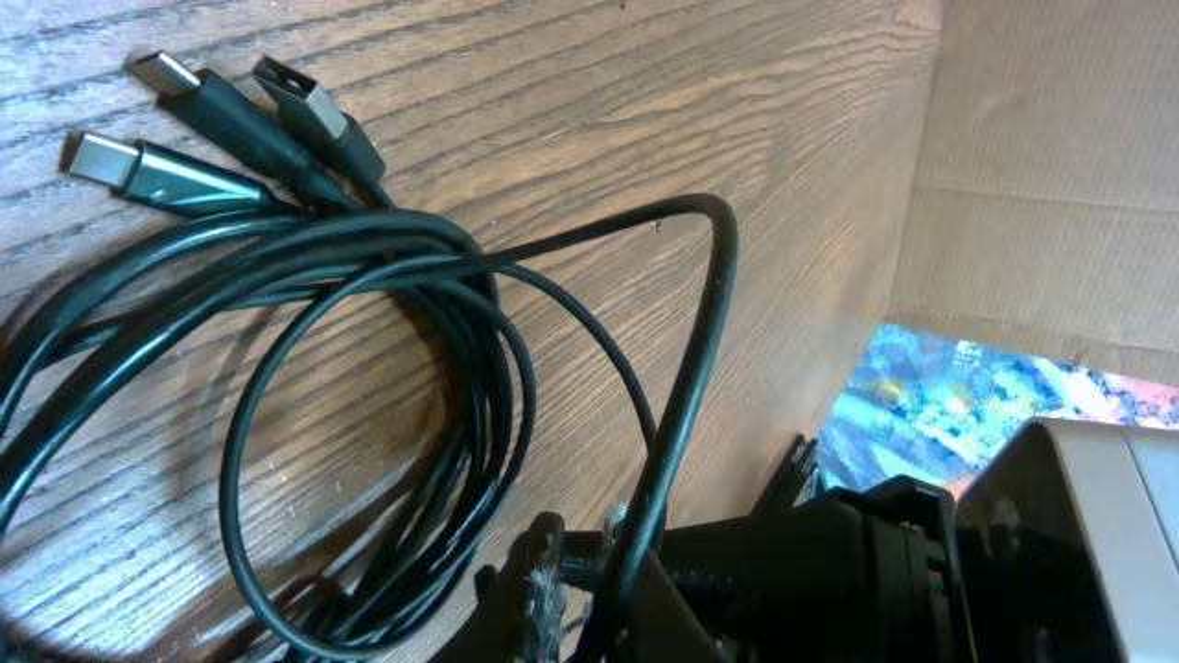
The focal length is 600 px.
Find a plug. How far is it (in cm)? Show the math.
Position in the image: (166, 181)
Edge pixels: (174, 213), (192, 159)
Size in the image = √((192 - 174)² + (213 - 159)²) = 57 px
Actual size ≈ 1.0 cm
Distance = focal length × actual size / size in the image = 600 × 1.0 / 57 = 10.5 cm
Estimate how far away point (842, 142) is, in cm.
47.6
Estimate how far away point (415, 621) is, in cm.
17.3
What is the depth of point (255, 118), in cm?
11.0
